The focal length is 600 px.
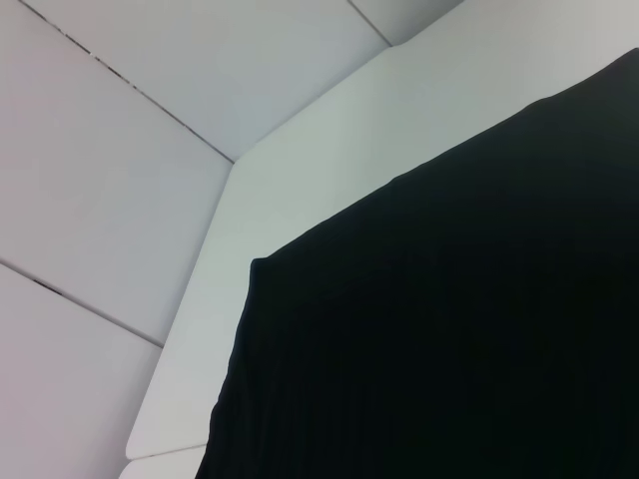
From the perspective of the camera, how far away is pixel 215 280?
0.904m

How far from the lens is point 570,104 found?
20.58 inches

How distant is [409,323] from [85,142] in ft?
2.058

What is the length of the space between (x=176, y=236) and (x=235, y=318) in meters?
0.263

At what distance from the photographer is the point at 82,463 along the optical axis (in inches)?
31.44

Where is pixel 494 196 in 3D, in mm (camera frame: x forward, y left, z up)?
(532, -148, 40)

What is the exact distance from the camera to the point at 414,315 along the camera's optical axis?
1.737ft

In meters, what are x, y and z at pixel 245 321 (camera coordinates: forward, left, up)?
(0.741, 0.099, -0.098)

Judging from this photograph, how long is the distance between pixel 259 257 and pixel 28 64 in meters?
0.438

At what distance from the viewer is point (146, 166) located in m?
0.984

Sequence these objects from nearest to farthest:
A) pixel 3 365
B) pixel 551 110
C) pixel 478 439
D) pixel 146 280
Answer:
pixel 478 439
pixel 551 110
pixel 3 365
pixel 146 280

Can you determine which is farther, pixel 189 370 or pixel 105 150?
pixel 105 150

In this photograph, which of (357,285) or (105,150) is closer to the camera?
(357,285)

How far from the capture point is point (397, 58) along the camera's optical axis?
0.839 meters

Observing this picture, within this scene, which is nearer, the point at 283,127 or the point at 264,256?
the point at 264,256

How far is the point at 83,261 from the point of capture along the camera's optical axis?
2.873 ft

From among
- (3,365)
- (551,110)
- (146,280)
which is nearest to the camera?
(551,110)

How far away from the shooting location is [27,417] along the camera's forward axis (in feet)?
2.526

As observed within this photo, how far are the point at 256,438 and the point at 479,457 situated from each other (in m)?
0.264

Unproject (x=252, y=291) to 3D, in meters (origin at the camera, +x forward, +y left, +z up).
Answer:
(0.771, 0.094, -0.064)

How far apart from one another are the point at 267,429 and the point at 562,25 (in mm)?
497

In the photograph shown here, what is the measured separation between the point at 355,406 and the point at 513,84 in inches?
14.00

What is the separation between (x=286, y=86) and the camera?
96.3cm
